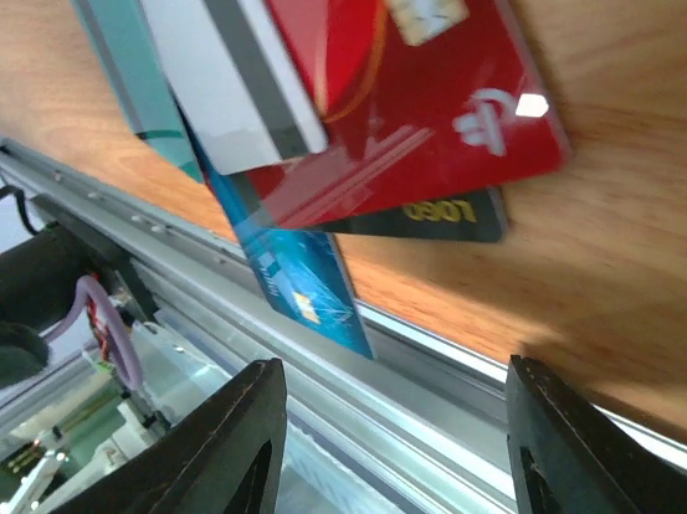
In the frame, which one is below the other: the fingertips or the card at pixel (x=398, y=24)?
the fingertips
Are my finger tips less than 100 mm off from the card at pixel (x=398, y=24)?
yes
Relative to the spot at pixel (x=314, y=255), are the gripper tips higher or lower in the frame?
lower
